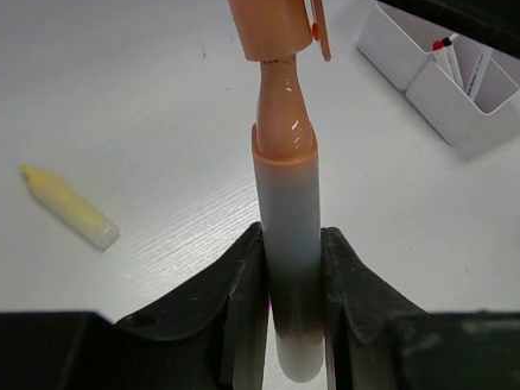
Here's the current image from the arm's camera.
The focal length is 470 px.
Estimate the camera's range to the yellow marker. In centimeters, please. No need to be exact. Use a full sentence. In camera coordinates, the yellow marker has a depth of 39cm.
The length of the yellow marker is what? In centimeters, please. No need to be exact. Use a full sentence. Physically, the yellow marker is about 10cm in length.
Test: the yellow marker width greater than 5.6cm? No.
